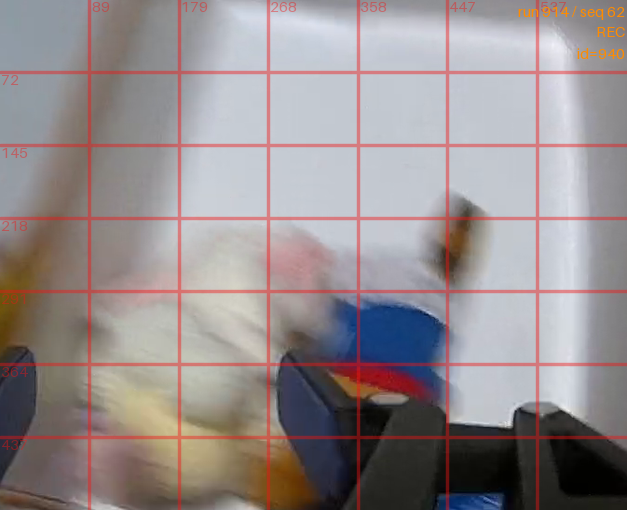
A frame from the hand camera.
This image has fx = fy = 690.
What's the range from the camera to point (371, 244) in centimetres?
33 cm
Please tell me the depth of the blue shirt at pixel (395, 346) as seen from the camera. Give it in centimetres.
25 cm
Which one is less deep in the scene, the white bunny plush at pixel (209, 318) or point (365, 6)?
The white bunny plush at pixel (209, 318)
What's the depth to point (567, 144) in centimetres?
35 cm
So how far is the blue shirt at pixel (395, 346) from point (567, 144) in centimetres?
17 cm
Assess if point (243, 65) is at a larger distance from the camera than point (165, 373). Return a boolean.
True
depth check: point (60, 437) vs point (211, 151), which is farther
Point (211, 151)
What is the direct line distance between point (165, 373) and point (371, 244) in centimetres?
13 cm
